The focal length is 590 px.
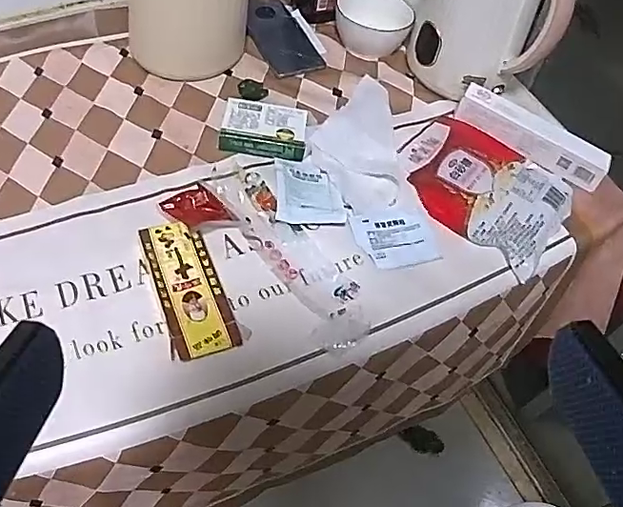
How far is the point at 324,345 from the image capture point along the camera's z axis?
1.556ft

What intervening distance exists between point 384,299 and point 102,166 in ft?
0.961

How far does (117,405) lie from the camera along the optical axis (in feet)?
1.334

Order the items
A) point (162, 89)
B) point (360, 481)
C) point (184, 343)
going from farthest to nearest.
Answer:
point (360, 481) > point (162, 89) > point (184, 343)

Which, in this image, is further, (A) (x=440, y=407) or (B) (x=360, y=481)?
(B) (x=360, y=481)

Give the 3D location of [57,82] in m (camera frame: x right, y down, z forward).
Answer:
(-0.286, -0.183, 0.590)

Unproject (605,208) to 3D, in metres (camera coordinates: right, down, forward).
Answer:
(0.345, -0.043, 0.625)

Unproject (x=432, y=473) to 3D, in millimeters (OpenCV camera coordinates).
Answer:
(268, 504, 1242)

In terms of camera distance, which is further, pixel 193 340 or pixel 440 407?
pixel 440 407

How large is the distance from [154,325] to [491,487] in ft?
3.511

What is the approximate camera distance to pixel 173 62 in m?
0.614

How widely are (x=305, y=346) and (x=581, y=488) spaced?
1051 mm

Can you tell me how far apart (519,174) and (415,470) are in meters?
0.852

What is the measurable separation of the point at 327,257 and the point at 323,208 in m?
0.055

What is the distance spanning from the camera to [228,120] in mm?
585

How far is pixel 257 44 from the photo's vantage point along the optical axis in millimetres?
686

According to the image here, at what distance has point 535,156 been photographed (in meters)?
0.639

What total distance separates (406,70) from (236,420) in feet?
1.570

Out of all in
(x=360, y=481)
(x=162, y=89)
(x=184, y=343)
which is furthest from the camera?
(x=360, y=481)

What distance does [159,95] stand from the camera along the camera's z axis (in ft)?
1.992

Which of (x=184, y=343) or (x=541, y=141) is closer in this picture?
(x=184, y=343)

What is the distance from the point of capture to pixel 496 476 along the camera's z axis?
4.115 ft

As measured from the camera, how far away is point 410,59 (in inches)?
27.32
